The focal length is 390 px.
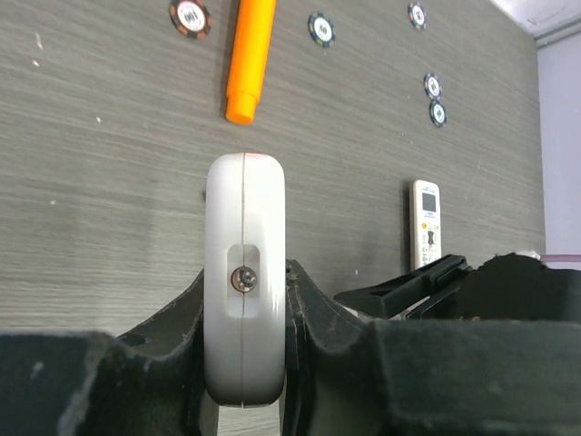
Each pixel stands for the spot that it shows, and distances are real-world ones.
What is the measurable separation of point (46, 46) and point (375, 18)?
403 mm

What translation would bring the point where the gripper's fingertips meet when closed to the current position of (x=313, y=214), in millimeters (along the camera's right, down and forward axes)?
(37, -22, 272)

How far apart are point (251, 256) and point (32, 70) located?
28.2cm

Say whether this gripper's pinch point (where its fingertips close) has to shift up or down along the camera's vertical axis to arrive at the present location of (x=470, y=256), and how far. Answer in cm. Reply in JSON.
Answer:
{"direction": "down", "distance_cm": 3.9}

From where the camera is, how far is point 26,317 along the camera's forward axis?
0.25 m

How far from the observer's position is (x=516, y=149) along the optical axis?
740 mm

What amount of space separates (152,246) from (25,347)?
0.963 ft

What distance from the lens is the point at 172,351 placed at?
6.3 centimetres

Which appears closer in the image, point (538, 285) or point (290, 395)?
point (290, 395)

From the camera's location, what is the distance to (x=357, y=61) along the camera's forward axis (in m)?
0.49

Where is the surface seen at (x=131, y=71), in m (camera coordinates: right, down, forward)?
(-0.132, -0.121, 0.314)

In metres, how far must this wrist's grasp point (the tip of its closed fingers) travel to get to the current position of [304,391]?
0.07

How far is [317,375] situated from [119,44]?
1.083 feet

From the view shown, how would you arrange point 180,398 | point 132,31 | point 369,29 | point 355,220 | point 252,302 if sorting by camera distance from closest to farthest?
point 180,398
point 252,302
point 132,31
point 355,220
point 369,29

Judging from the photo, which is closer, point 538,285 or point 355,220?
point 538,285

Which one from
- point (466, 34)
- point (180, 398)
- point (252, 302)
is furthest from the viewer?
point (466, 34)

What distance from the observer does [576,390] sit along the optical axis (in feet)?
0.11

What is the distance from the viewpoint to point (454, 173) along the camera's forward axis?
0.60 meters

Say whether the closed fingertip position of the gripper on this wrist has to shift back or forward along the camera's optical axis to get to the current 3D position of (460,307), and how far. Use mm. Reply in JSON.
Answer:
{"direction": "forward", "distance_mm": 101}

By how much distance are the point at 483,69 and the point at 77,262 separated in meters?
0.70

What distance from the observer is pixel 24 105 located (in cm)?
26.4

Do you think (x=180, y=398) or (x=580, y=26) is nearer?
(x=180, y=398)

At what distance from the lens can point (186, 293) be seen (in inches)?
4.11

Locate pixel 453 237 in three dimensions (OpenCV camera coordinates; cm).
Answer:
(23.4, 2.8, 58.2)

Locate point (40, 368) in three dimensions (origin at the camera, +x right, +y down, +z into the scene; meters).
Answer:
(-0.020, 0.012, 0.030)

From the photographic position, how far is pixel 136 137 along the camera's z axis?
0.31 meters

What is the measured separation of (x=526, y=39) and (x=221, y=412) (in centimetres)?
88.8
